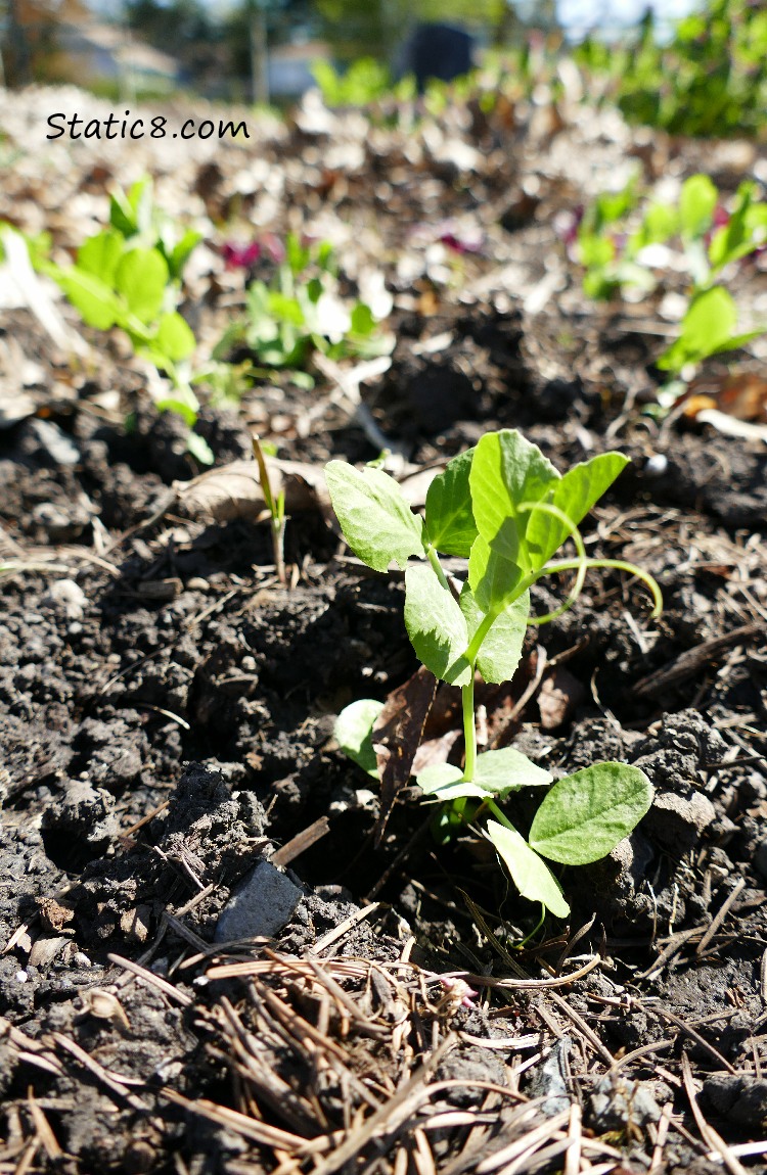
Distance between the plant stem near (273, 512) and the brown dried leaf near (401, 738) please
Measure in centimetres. About 6.9 centimeters
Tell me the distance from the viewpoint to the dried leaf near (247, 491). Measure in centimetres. About 29.0 centimeters
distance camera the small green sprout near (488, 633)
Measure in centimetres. About 22.3 centimeters
